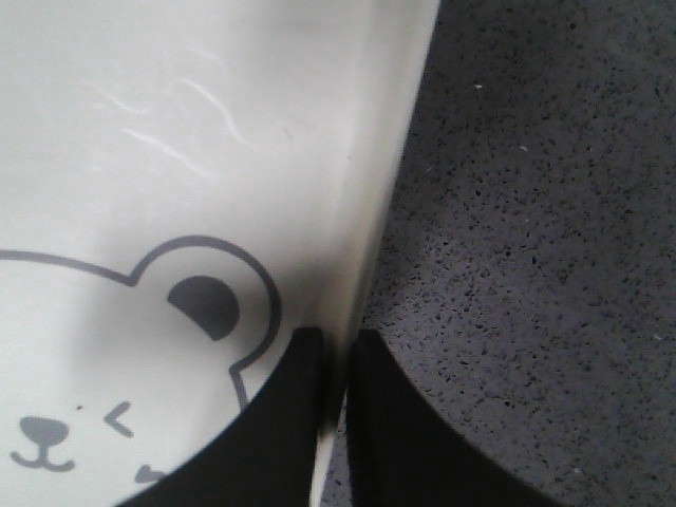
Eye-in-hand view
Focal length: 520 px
Measured from the camera, pixel x=520, y=30 is 24.4cm away.
Measured from the camera, pixel x=485, y=261 is 24.4cm away.
Looking at pixel x=418, y=426 and pixel x=472, y=95, the one further back is pixel x=472, y=95.
The nearer to the camera, of pixel x=563, y=395 and pixel x=45, y=428, is pixel x=45, y=428.
The depth of pixel x=587, y=429 is 25.0cm.
Between pixel x=587, y=429 and pixel x=472, y=95, the distance is 16.5cm.
